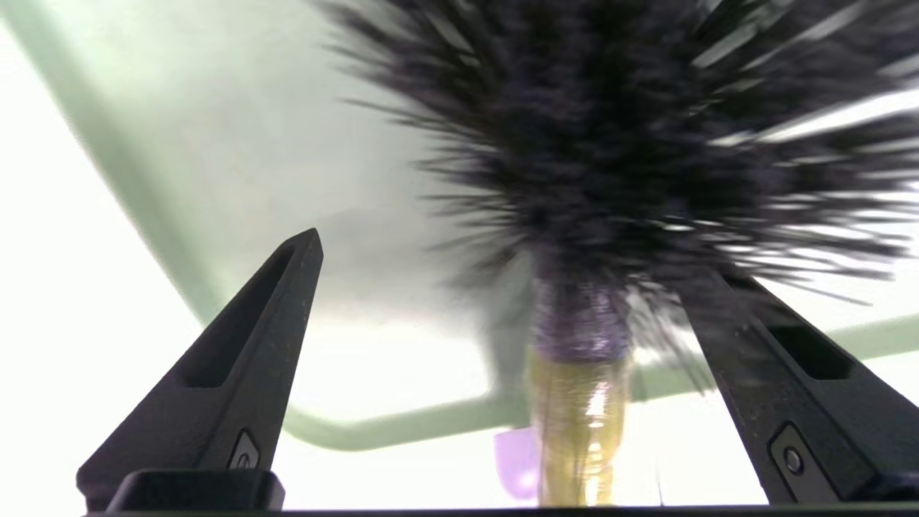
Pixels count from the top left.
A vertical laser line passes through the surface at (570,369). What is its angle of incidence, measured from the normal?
17°
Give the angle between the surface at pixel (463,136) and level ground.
36°
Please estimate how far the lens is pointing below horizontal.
64°
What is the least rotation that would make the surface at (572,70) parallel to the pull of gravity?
77°
